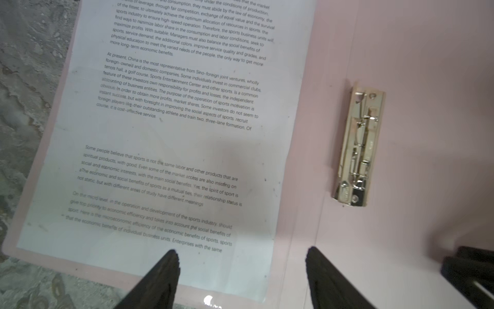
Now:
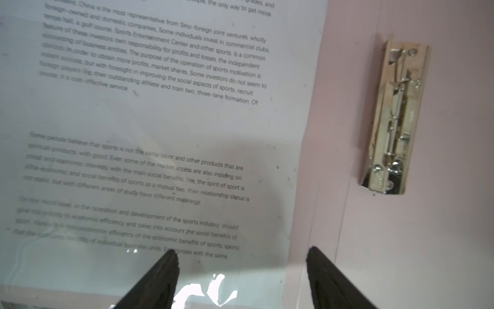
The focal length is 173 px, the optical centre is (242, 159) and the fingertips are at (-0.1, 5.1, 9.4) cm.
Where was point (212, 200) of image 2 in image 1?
[212, 203]
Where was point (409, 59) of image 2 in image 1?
[370, 101]
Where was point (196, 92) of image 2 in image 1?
[204, 120]
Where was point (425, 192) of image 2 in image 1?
[381, 206]
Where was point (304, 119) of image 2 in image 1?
[288, 143]
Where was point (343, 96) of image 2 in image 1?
[320, 125]
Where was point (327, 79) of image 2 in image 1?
[307, 111]
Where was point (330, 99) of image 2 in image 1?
[309, 127]
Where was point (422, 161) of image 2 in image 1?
[379, 180]
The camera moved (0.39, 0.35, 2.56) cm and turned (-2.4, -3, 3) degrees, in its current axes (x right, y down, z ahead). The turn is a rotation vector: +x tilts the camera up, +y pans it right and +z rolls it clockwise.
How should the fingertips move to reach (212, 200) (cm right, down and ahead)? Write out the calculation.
Same point in image 1: (212, 203)
Lens distortion: small, but non-square pixels can throw off triangulation
Depth by eye ≈ 11.9 cm
Right of the camera ≈ -2.0 cm
Down from the camera ≈ 2.6 cm
Offset = (right, down, depth) − fingertips = (-2.0, 2.6, 11.9) − (-0.1, 5.1, 9.4) = (-1.9, -2.5, 2.5) cm
Between the fingers? no
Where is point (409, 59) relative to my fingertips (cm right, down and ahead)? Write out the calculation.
Same point in image 1: (370, 101)
Lens distortion: small
With the camera's turn undone = (370, 101) rotated by (2.4, 3, -3) degrees = (383, 83)
Disparity in x = 383 − 409 = -26 px
Pixels from centre = 383 − 242 = 141 px
Depth = (focal length × move right − pixels from centre × move ahead) ÷ disparity = (173 × 0.39 − 141 × 2.56) ÷ (-26) = (67.47 − 360.96) ÷ (-26) = -293.49 ÷ (-26) = 11.3 cm
Right of the camera ≈ 11.0 cm
Down from the camera ≈ -6.1 cm
Offset = (right, down, depth) − fingertips = (11.0, -6.1, 11.3) − (-0.1, 5.1, 9.4) = (11.1, -11.2, 1.9) cm
Between the fingers? no
